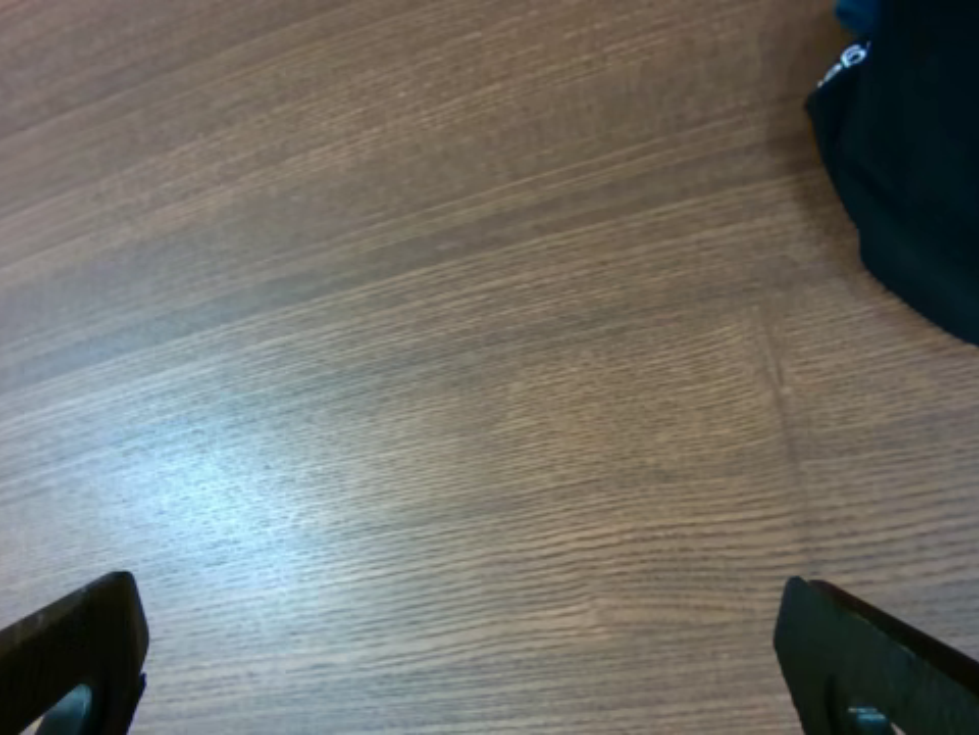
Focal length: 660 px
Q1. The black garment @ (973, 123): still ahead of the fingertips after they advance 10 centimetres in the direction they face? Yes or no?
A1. yes

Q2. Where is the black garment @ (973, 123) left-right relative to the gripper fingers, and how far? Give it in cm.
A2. 15.1 centimetres right

